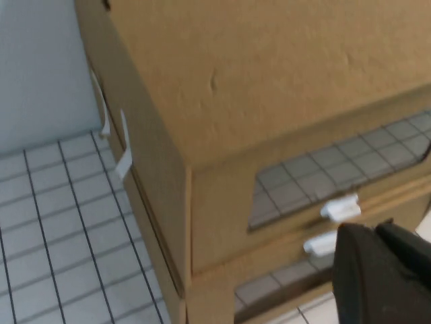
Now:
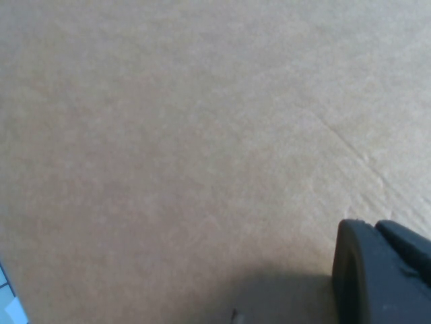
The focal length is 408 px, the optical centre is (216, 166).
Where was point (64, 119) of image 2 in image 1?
out of view
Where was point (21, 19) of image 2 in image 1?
out of view
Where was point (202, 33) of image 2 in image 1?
out of view
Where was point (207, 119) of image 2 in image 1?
out of view
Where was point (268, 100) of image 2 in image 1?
out of view
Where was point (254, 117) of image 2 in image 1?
out of view
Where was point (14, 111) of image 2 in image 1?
out of view
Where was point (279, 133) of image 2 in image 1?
out of view
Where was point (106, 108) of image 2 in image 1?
out of view
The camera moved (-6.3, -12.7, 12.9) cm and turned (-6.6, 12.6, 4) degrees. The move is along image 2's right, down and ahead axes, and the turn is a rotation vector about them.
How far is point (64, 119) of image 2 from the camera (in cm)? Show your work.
Same point in image 1: out of view, so can't triangulate
Depth ~ 11.0 cm
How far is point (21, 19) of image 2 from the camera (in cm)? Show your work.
Same point in image 1: out of view, so can't triangulate
Depth ~ 12.9 cm
